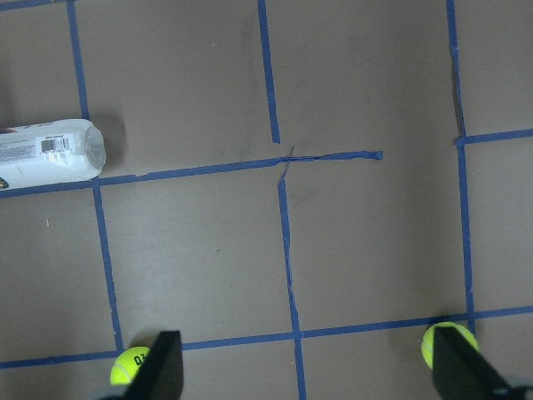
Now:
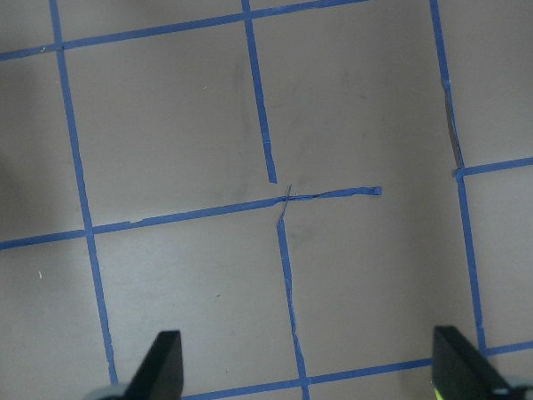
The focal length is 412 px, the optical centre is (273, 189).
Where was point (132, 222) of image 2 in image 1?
[137, 175]
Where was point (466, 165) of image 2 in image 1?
[468, 133]
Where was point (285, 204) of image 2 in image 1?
[287, 164]
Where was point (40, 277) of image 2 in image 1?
[47, 224]
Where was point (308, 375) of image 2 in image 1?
[301, 329]
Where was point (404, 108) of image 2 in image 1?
[410, 74]
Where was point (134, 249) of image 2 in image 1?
[138, 202]
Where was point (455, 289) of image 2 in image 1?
[448, 254]
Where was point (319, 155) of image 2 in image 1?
[323, 117]
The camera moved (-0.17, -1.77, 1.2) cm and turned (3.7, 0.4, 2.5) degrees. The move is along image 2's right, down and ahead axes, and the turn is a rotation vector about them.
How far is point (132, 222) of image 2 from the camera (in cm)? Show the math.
Same point in image 1: (137, 175)
Lens distortion: small
With the camera's turn undone = (137, 175) rotated by (-3.7, -0.4, -2.5) degrees = (134, 208)
Parallax in y = 208 - 222 = -14 px
Pixels from centre = 208 - 189 = 19 px
Depth = (focal length * move down - pixels from centre * move ahead) / parallax = (412 * (-1.77) - 19 * 1.2) / (-14) = (-729.24 - 22.8) / (-14) = -752.04 / (-14) = 53.7 cm
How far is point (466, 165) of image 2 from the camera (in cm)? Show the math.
Same point in image 1: (468, 133)
Lens distortion: small
With the camera's turn undone = (468, 133) rotated by (-3.7, -0.4, -2.5) degrees = (461, 152)
Parallax in y = 152 - 165 = -13 px
Pixels from centre = 152 - 189 = -37 px
Depth = (focal length * move down - pixels from centre * move ahead) / parallax = (412 * (-1.77) - (-37) * 1.2) / (-13) = (-729.24 - (-44.4)) / (-13) = -684.84 / (-13) = 52.7 cm
